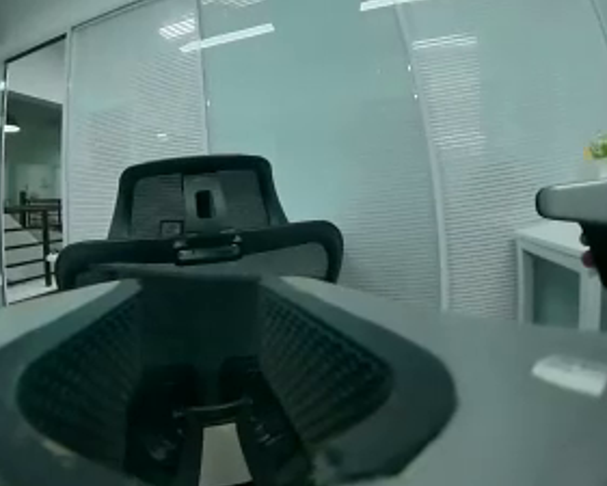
Q1. Looking at this photo, what's the depth of point (x=376, y=91) in metres?
A1. Approximately 1.47 m

Q2. What distance separates the chair near (x=191, y=204) from the camera in metres? Write "n/a" for anything that's not in the picture.
A2. Approximately 0.48 m

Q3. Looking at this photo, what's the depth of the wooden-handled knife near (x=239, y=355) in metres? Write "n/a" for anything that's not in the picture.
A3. n/a

